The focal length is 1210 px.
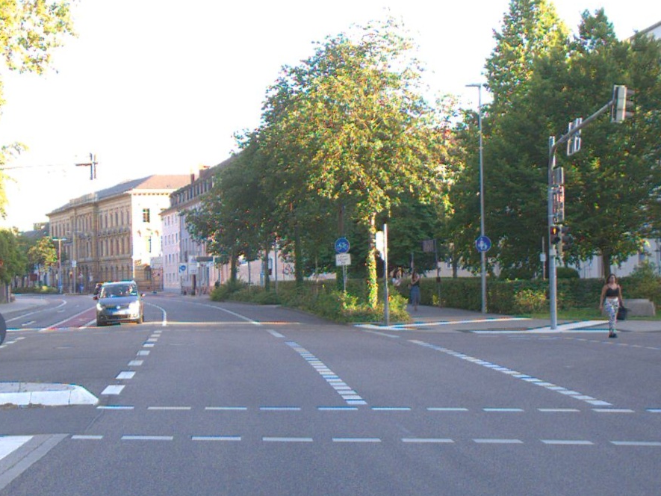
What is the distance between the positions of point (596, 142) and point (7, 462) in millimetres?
37775

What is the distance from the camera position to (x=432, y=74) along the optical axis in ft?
145

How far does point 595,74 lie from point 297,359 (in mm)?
27452

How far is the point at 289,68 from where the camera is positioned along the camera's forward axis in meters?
50.2

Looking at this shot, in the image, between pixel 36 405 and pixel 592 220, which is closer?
pixel 36 405

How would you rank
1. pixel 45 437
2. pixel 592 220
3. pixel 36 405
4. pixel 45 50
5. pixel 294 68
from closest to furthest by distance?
1. pixel 45 437
2. pixel 36 405
3. pixel 45 50
4. pixel 592 220
5. pixel 294 68

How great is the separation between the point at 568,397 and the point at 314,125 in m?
26.9

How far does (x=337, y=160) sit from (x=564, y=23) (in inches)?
730

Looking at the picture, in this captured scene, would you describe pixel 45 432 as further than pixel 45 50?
No

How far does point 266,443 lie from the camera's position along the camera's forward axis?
1159 centimetres

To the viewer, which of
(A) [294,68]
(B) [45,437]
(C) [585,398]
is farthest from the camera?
(A) [294,68]

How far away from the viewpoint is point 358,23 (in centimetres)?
4411

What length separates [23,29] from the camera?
41.6m

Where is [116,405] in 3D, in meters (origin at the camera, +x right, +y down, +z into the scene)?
(-2.68, 1.89, 14.98)

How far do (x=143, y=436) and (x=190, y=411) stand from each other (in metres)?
2.35

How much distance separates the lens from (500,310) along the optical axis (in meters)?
48.4

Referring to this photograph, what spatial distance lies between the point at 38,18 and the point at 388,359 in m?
22.6

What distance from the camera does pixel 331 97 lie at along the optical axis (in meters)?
42.3

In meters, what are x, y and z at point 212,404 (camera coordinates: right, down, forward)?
(-1.51, 1.91, 15.31)

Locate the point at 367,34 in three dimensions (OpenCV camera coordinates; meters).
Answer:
(1.31, -7.34, 43.99)

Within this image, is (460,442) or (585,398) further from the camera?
(585,398)

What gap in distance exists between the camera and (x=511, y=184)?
46.5 m

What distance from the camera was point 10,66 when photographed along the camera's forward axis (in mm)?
39823
